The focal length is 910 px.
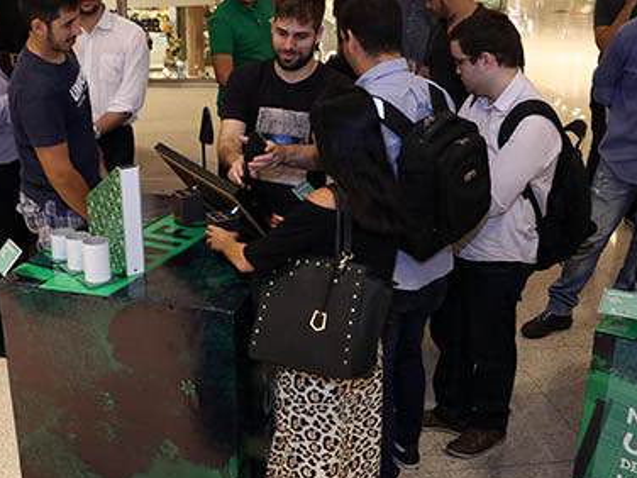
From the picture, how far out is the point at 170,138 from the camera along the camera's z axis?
25.2 feet

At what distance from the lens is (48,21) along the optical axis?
303 centimetres

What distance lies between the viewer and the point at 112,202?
2.46m

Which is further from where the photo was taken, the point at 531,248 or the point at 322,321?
the point at 531,248

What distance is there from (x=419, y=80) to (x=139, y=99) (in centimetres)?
195

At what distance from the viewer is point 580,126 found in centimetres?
321

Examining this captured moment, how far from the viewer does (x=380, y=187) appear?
87.3 inches

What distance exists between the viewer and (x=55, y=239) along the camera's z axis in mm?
2574

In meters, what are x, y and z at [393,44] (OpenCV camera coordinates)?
(0.22, -0.57, 2.74)

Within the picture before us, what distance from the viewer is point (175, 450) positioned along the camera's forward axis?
8.07 ft

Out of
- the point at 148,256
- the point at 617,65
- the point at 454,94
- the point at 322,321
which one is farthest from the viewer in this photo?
the point at 454,94

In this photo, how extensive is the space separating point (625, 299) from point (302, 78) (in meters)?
1.38

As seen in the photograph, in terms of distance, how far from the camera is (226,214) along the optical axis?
117 inches

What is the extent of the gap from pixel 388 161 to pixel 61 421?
3.86ft

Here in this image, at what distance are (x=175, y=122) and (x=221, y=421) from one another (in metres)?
6.07

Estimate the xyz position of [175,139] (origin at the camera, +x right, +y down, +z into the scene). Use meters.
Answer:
(-1.21, -0.84, 7.64)

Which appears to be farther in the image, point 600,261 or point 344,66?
point 600,261

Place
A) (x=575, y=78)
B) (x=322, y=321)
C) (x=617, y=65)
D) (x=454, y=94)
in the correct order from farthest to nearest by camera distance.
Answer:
(x=575, y=78) > (x=454, y=94) > (x=617, y=65) > (x=322, y=321)

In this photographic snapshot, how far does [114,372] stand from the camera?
7.97 feet

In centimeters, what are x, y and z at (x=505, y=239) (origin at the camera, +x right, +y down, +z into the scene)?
(61, 0, 311)

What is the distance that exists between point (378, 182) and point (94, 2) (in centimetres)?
262

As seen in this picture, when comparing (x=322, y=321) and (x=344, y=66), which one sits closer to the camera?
(x=322, y=321)

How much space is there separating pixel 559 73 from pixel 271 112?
771 cm
